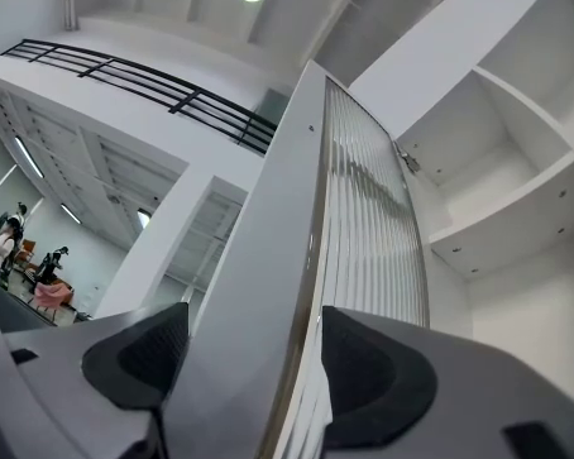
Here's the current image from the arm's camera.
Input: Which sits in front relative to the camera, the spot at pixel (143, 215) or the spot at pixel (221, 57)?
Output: the spot at pixel (143, 215)
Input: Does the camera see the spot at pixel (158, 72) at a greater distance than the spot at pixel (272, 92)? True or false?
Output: false
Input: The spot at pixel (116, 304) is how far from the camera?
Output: approximately 0.74 m
